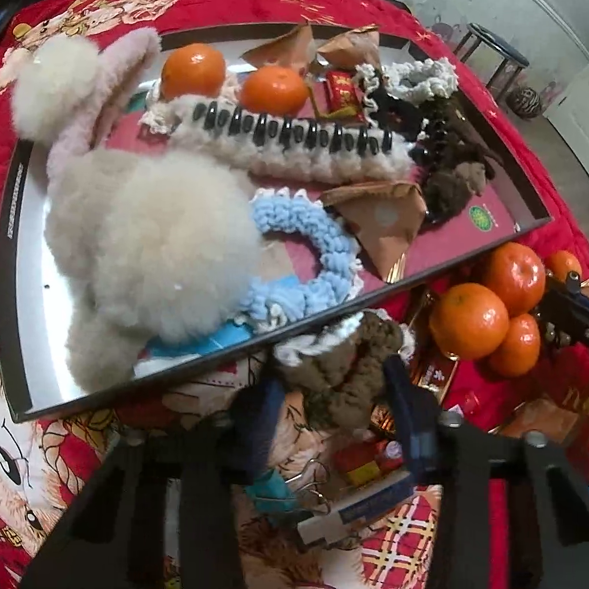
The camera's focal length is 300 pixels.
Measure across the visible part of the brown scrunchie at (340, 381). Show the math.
Real size ≈ 4.7 cm
Opposite edges: (304, 408), (401, 347)
Size in the image = √((401 - 304)² + (408 - 347)²) = 115 px
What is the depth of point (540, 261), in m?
0.137
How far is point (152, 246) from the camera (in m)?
0.065
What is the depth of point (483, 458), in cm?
5.8
